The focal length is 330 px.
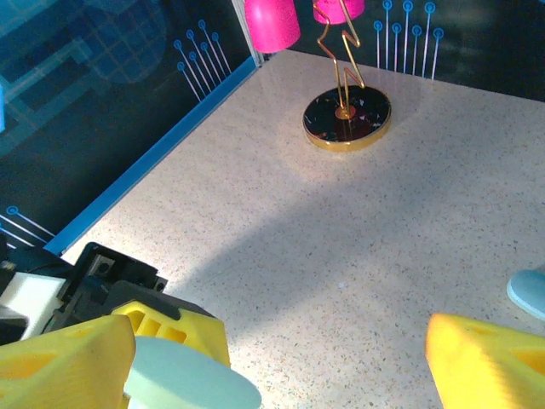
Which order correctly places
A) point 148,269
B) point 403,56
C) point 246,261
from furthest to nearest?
1. point 403,56
2. point 246,261
3. point 148,269

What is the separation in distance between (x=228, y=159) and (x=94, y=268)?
474 mm

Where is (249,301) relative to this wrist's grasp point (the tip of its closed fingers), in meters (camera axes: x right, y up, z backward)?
(-0.036, -0.095, -0.369)

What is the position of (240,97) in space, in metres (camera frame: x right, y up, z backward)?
(-0.074, 0.246, -0.743)

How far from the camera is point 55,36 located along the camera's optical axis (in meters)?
0.538

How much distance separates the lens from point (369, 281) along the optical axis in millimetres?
432

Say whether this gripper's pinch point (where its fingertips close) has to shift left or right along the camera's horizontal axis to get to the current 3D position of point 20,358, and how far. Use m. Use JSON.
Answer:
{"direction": "left", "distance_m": 0.056}

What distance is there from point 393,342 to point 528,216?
238 mm

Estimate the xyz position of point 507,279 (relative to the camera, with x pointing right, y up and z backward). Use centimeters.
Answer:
(27.5, -8.3, -38.7)

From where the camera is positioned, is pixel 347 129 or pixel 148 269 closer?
pixel 148 269

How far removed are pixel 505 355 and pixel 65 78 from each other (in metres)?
0.699

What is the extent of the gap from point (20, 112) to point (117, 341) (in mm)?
628

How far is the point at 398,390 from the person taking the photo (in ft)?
1.167

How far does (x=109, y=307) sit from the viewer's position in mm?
162

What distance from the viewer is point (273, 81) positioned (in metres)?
0.743

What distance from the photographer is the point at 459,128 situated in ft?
1.731

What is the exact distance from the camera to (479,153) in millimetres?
491

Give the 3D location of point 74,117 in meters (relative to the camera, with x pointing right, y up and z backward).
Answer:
(-0.368, 0.167, -0.610)

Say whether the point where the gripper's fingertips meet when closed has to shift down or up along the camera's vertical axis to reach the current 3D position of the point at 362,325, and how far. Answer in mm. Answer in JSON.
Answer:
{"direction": "down", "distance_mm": 107}

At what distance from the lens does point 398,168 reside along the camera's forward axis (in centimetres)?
51.8

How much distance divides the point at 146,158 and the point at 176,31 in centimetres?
27.2

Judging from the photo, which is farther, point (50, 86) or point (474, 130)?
point (50, 86)

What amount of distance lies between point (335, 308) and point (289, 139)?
1.079 ft

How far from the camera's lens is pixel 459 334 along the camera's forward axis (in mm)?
77

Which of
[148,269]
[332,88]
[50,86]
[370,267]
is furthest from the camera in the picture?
[332,88]

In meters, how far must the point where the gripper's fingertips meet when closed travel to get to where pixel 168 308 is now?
0.084

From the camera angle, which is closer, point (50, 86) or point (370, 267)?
point (370, 267)
